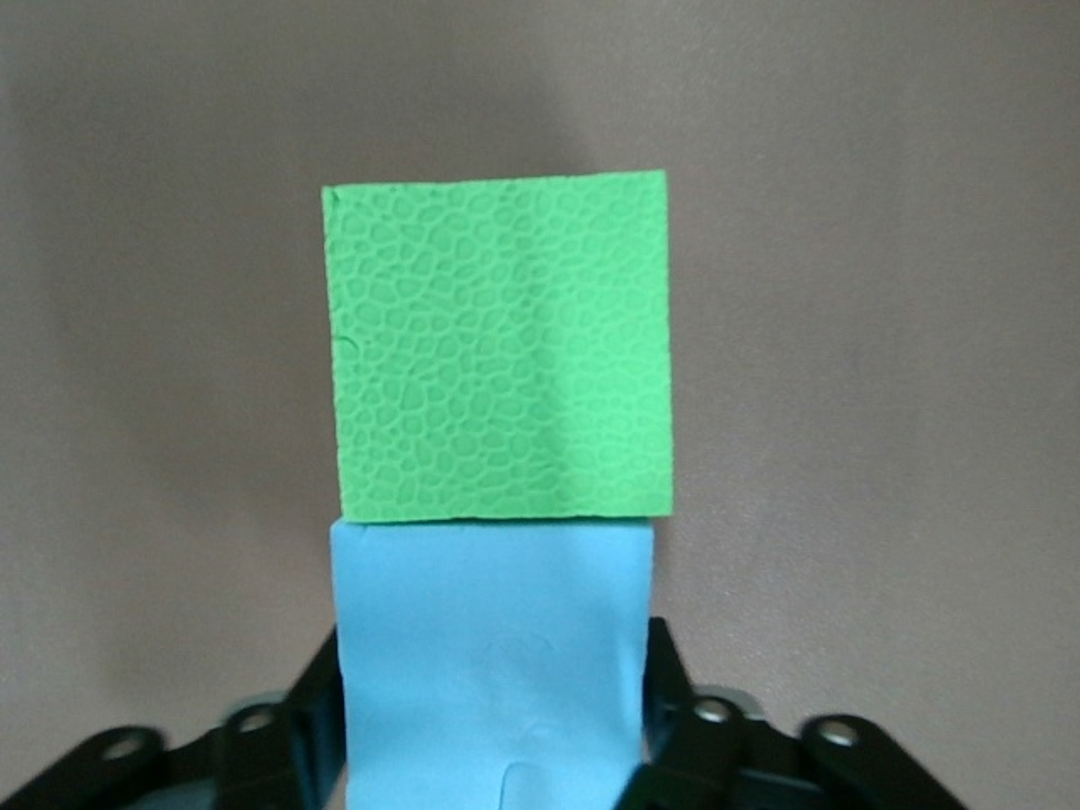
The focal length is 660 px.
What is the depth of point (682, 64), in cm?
16.6
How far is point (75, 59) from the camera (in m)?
0.17
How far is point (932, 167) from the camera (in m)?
0.17
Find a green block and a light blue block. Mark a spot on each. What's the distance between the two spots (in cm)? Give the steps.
Green block: pixel (500, 304), depth ≈ 11.1 cm
Light blue block: pixel (493, 637), depth ≈ 11.8 cm
Offset across the image ≈ 5.9 cm
Depth offset = 11.8 - 11.1 = 0.7 cm
Straight-line distance = √(offset across the image² + depth offset²) = √(5.9² + 0.7²) = 5.9 cm
